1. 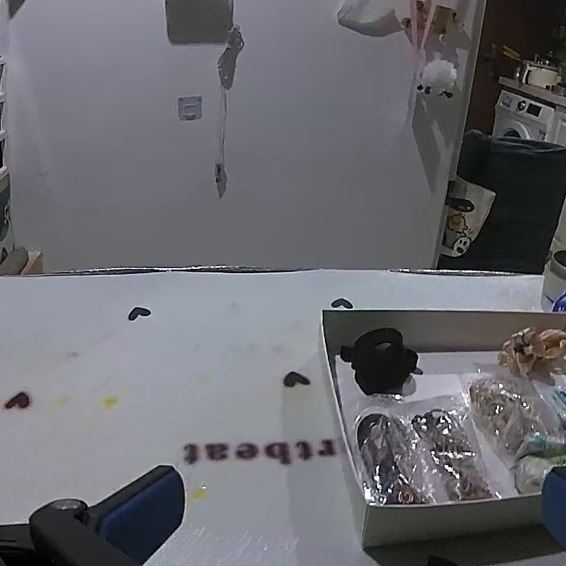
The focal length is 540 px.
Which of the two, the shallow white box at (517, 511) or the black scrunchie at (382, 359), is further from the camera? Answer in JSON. {"value": "black scrunchie"}
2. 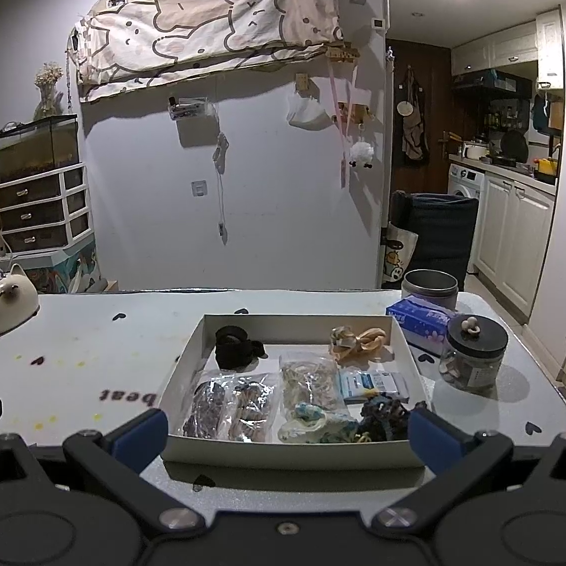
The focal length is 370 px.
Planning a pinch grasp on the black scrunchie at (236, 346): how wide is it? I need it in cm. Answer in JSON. {"value_cm": 7.9}
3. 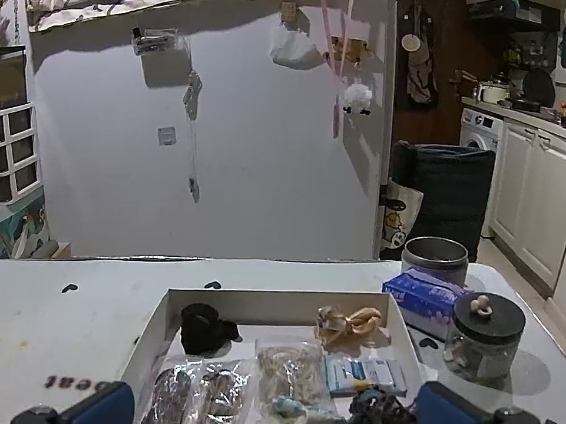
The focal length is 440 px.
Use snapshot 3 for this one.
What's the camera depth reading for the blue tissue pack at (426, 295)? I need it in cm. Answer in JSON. {"value_cm": 59.7}
